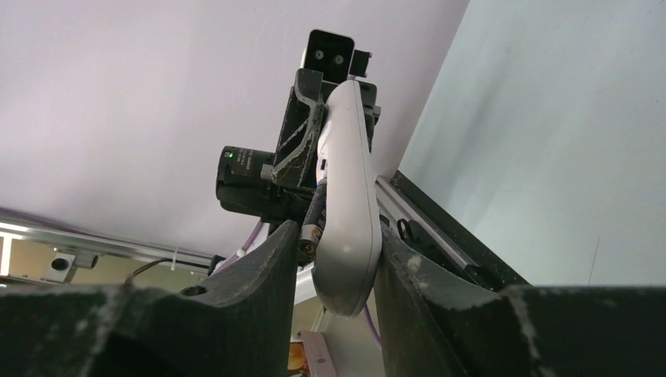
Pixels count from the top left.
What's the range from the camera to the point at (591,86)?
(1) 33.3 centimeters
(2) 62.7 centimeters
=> 1
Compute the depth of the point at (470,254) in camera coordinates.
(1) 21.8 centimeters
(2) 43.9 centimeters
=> 2
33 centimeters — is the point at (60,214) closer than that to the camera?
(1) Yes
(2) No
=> 2
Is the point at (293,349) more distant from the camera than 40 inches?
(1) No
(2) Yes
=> 1
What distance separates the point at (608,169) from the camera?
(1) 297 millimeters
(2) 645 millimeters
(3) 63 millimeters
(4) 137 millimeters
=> 1
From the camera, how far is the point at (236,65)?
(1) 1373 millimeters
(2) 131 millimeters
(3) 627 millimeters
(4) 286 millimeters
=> 3
